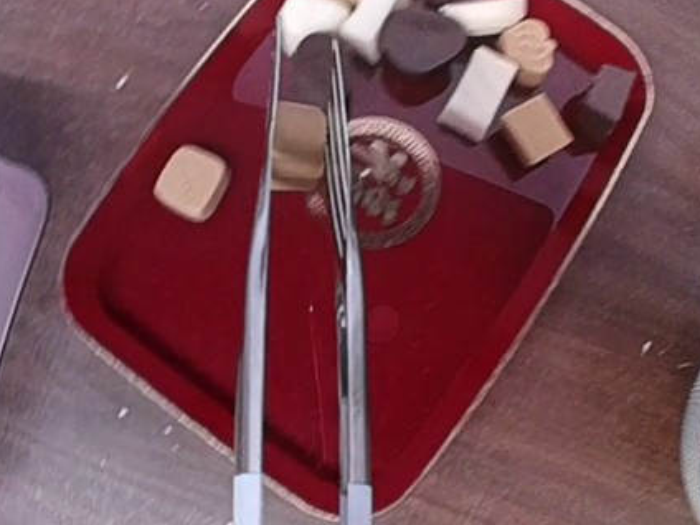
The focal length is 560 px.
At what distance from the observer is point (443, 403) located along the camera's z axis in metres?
0.217

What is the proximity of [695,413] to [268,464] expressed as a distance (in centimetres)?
16.4

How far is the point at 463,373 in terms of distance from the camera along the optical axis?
0.219 m

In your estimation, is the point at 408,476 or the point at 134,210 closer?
the point at 408,476

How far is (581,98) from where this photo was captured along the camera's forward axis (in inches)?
9.28

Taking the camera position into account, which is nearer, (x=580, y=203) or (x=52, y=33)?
(x=580, y=203)

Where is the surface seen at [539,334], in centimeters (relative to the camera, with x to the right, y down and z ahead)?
(7.9, 2.9, 22.4)

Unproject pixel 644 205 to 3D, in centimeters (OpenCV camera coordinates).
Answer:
(13.4, -2.7, 23.1)

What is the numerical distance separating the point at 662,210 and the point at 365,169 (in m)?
0.138

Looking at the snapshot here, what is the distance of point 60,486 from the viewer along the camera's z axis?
8.48 inches

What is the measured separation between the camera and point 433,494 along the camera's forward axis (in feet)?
0.708

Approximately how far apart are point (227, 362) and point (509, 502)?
13.3cm

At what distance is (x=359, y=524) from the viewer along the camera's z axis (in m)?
0.088

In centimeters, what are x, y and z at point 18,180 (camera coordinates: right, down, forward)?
(-13.9, -3.7, 20.7)

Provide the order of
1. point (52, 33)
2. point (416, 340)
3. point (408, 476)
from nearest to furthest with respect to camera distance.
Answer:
point (408, 476) → point (416, 340) → point (52, 33)

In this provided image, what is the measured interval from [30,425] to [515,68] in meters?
0.265

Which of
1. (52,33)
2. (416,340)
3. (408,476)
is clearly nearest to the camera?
(408,476)

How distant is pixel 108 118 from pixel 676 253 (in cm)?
26.8

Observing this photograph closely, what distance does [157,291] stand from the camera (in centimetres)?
22.4

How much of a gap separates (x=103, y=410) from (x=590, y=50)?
271mm

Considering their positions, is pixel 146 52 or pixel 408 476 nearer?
pixel 408 476

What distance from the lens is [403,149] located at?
9.09 inches

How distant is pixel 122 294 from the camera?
22.4 centimetres
